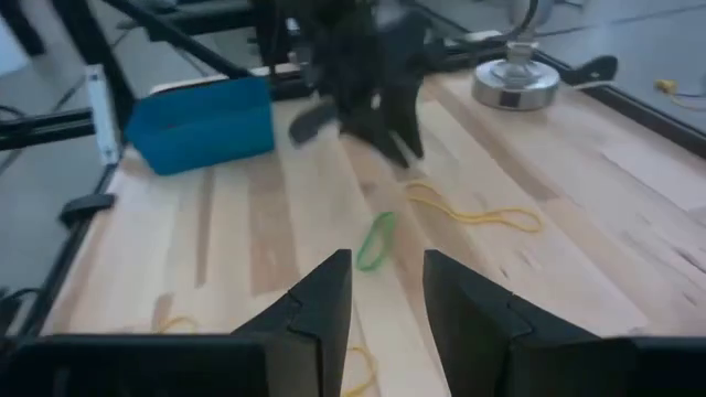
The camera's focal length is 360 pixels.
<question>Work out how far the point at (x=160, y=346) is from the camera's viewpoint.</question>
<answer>Roughly 3.5 cm.</answer>
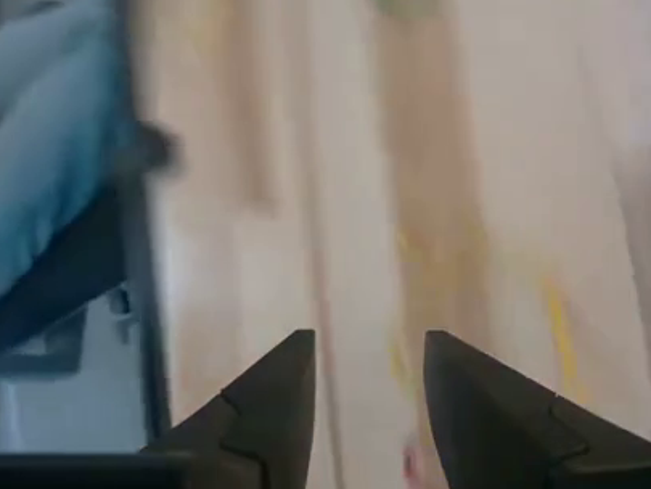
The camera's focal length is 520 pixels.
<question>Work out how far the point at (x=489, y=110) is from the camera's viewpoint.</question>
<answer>Roughly 22.2 cm.</answer>
